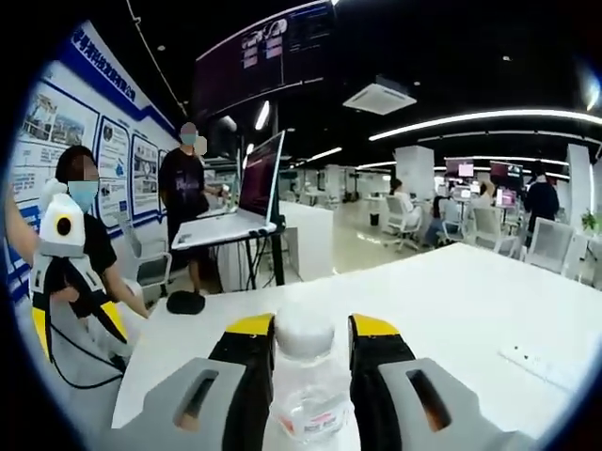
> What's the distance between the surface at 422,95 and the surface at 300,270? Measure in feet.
Around 11.7 feet.
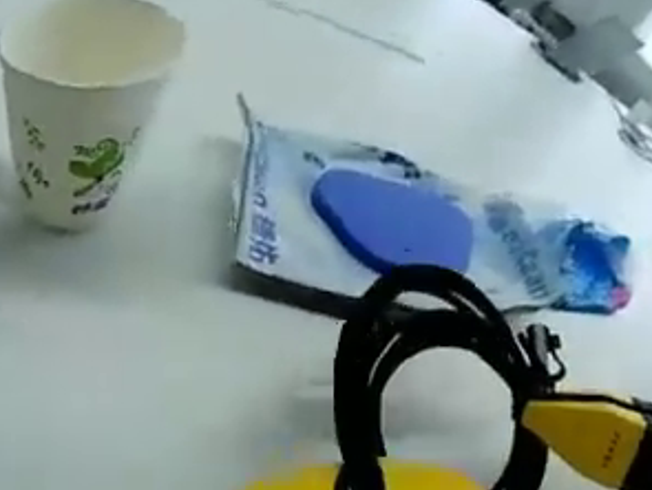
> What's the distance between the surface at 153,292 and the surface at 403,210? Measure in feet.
Around 0.5 feet.
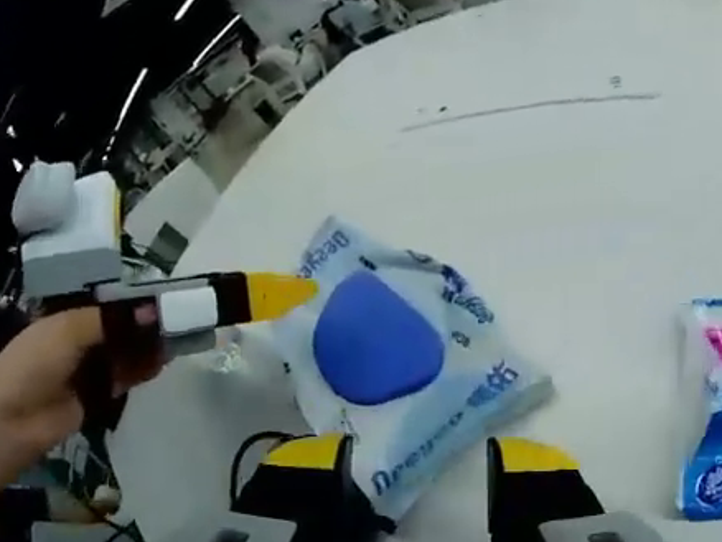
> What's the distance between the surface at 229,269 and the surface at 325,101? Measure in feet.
Around 1.5 feet.
